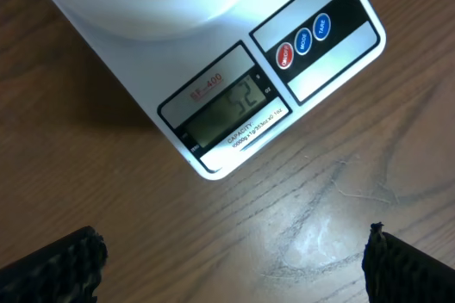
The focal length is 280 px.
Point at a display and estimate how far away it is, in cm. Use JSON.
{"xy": [228, 112], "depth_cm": 17.9}
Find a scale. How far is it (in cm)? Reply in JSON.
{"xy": [232, 74], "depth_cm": 17.3}
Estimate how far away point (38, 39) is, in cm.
18.6
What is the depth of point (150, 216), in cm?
20.4
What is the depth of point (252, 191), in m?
0.20
